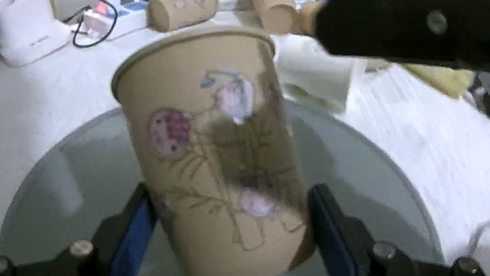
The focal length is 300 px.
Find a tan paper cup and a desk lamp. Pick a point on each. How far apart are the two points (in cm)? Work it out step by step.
Tan paper cup: at (200, 96), depth ~ 9.4 cm
Desk lamp: at (27, 27), depth ~ 33.0 cm
Offset across the image ~ 28.5 cm
Depth offset = 33.0 - 9.4 = 23.6 cm
Total distance = sqrt(offset across the image**2 + depth offset**2) = sqrt(28.5**2 + 23.6**2) = 37.0 cm
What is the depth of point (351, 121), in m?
0.29
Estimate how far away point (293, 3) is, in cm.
41.8
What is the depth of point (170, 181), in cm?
9.4
